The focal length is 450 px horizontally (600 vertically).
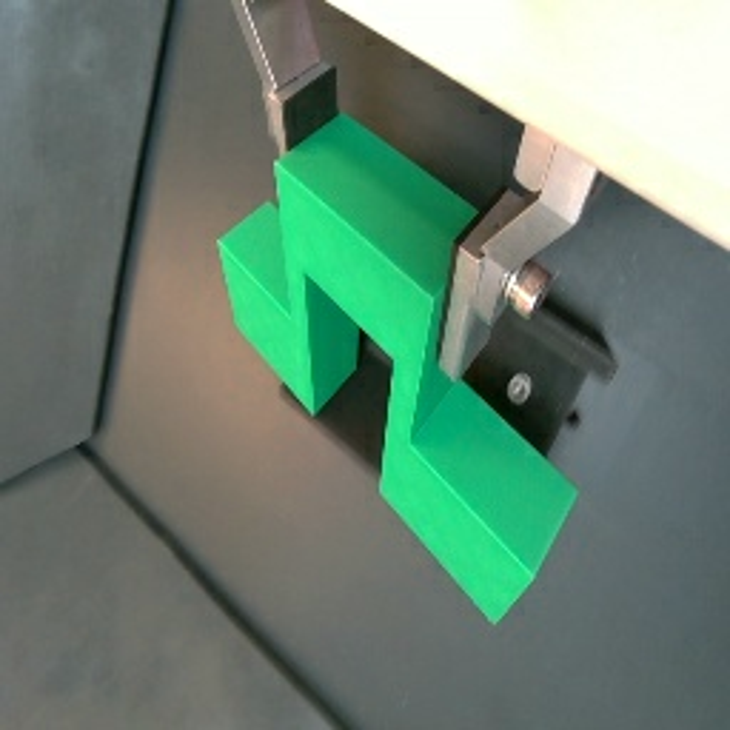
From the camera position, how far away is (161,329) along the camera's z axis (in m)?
0.298

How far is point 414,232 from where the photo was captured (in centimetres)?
12.6

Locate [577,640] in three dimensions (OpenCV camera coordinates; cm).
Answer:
(10.9, 10.3, 21.8)

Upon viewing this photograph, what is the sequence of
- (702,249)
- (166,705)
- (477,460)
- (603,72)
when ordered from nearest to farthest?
1. (603,72)
2. (477,460)
3. (702,249)
4. (166,705)

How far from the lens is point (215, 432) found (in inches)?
11.51

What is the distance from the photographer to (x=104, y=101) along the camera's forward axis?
0.258 meters

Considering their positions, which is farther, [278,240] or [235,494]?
[235,494]

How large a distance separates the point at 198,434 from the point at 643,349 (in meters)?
0.258

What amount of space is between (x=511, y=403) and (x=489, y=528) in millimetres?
75

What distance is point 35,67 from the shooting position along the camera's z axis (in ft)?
0.798

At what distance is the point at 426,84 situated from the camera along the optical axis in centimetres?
20.8

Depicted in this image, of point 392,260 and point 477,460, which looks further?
point 477,460

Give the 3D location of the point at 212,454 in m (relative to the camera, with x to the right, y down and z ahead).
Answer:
(-0.097, 0.045, 0.297)

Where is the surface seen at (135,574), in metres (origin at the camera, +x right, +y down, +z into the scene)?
(-0.157, 0.112, 0.312)

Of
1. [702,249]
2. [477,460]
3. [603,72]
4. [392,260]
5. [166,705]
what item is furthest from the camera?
[166,705]

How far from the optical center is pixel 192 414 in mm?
298

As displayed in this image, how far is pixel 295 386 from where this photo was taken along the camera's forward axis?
210 millimetres

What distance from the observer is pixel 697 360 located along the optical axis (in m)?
0.181

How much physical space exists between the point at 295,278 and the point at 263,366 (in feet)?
0.366

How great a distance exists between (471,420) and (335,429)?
2.87 inches

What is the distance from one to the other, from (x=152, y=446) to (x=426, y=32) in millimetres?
302

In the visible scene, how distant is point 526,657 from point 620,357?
12.5 cm

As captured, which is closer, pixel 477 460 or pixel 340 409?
pixel 477 460
